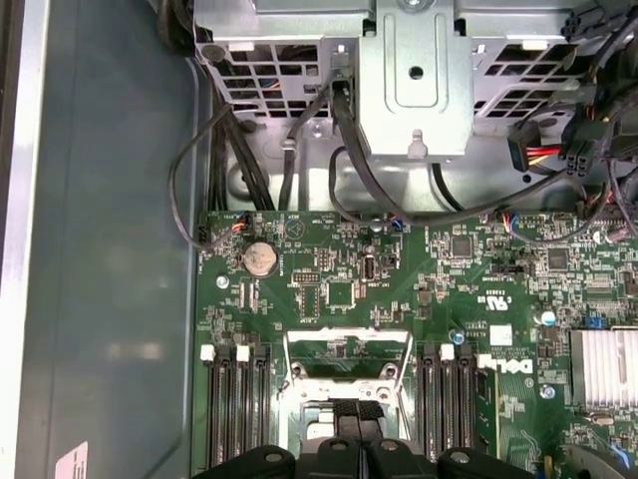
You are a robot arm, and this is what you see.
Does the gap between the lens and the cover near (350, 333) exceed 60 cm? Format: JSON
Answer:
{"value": false}
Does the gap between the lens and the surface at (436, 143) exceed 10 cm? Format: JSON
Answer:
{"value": true}
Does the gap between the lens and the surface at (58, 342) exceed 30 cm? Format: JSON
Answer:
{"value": false}
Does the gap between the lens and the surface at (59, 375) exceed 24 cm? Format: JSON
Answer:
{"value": false}
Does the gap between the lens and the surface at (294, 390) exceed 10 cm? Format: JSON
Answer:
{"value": true}
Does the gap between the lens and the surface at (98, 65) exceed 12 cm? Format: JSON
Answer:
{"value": true}
